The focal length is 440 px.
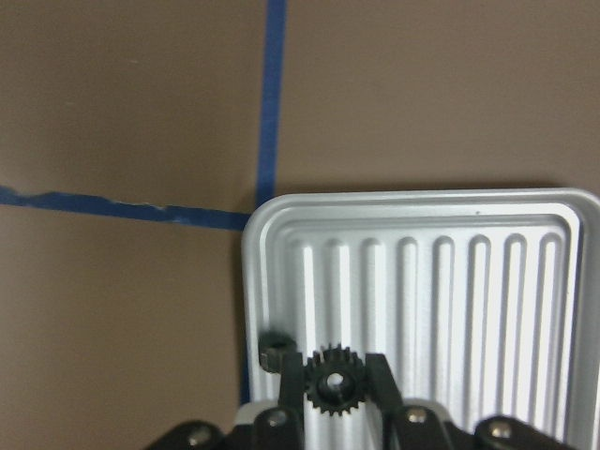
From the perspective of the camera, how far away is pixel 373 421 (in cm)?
13.4

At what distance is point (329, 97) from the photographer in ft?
0.748

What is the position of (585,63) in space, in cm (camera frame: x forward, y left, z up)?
(22.9, -15.0, 8.6)

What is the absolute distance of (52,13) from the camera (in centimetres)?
21.7

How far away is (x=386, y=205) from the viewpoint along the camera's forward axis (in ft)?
0.772

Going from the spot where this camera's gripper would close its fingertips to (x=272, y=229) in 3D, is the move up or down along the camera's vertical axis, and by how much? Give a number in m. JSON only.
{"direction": "up", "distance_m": 0.055}

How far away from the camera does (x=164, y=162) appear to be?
231 millimetres

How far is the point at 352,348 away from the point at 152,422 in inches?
4.94

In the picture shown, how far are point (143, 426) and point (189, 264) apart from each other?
0.335 feet

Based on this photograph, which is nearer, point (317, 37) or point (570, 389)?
point (317, 37)

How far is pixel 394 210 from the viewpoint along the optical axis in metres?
0.236

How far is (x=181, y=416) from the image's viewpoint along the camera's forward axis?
255 mm

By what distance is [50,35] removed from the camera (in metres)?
0.219

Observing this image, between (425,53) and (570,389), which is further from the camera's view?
(570,389)

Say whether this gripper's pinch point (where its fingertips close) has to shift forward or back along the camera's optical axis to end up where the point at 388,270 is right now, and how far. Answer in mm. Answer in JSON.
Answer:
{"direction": "forward", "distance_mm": 82}

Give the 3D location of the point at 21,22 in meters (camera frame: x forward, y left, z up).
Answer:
(0.217, 0.141, 0.102)

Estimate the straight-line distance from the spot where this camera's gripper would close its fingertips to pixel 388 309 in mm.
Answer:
93

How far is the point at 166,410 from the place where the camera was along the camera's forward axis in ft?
0.834

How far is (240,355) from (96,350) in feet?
0.268

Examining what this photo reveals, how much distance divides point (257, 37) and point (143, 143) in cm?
8.0

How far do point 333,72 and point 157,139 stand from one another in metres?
0.098

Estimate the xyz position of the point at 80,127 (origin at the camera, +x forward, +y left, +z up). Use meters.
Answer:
(0.227, 0.115, 0.051)

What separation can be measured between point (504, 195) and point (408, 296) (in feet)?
0.244

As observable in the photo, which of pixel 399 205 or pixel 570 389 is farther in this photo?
pixel 570 389

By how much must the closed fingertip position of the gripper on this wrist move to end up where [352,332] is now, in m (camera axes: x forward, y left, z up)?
(0.087, -0.017, -0.003)
